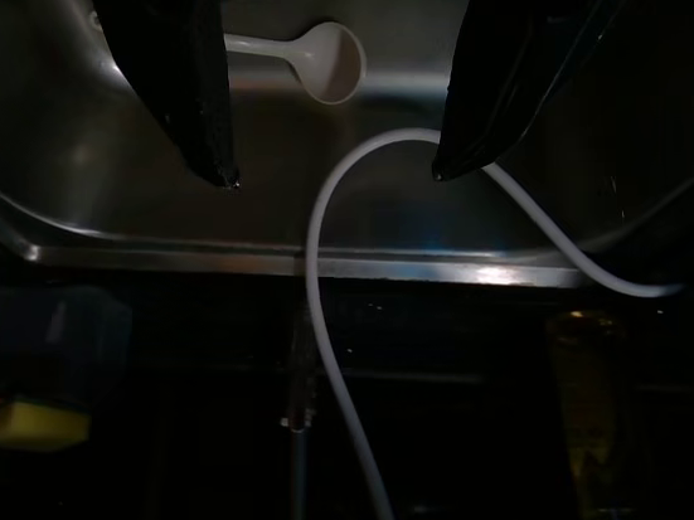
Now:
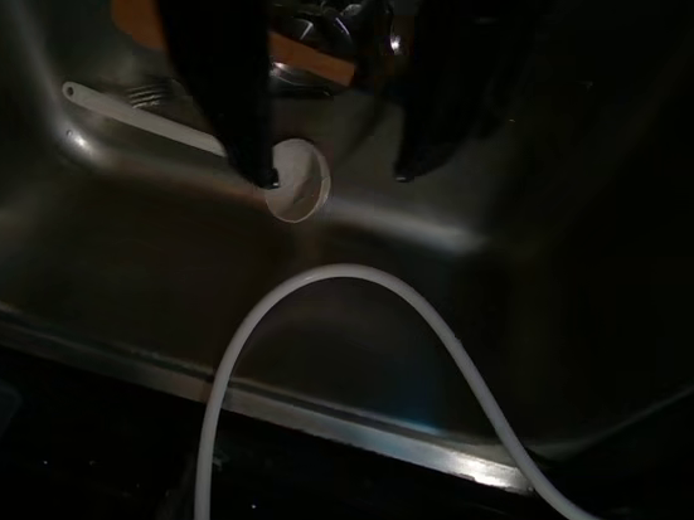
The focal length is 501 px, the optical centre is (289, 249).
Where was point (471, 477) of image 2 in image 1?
[531, 284]
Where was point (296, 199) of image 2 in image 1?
[332, 81]
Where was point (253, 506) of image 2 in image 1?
[350, 350]
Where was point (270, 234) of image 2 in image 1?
[313, 120]
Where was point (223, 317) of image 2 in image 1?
[295, 201]
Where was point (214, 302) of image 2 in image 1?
[283, 190]
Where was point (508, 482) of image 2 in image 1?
[560, 281]
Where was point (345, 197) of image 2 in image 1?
[375, 69]
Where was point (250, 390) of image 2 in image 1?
[332, 256]
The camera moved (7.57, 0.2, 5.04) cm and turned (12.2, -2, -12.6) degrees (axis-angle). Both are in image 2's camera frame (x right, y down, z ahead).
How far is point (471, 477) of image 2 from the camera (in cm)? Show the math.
Same point in image 1: (531, 284)
Lens distortion: small
Without the rotation = (531, 284) rotated by (-12.2, 2, 12.6) degrees = (539, 454)
Disparity in x = 539 − 471 = 68 px
Pixels from centre = 539 − 289 = 250 px
Depth = (focal length × move right − pixels from centre × move ahead) ÷ disparity = (501 × 7.57 − 250 × 5.04) ÷ 68 = (3792.57 − 1260) ÷ 68 = 2532.57 ÷ 68 = 37.2 cm
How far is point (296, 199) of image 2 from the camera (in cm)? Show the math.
Same point in image 1: (332, 81)
Lens distortion: small
Without the rotation = (332, 81) rotated by (-12.2, 2, 12.6) degrees = (370, 207)
Disparity in x = 370 − 296 = 74 px
Pixels from centre = 370 − 289 = 81 px
Depth = (focal length × move right − pixels from centre × move ahead) ÷ disparity = (501 × 7.57 − 81 × 5.04) ÷ 74 = (3792.57 − 408.24) ÷ 74 = 3384.33 ÷ 74 = 45.7 cm
